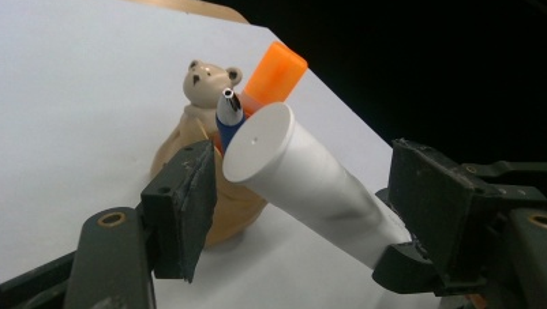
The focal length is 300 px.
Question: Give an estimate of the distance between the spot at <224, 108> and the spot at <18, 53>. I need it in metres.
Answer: ~0.23 metres.

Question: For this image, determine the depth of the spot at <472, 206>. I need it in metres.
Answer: ~0.07 metres.

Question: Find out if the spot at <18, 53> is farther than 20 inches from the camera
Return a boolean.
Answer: False

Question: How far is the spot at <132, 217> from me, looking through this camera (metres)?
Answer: ~0.07 metres.

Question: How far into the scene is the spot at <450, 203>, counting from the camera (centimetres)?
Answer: ~8 centimetres.

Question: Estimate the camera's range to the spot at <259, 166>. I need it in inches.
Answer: ~3 inches.

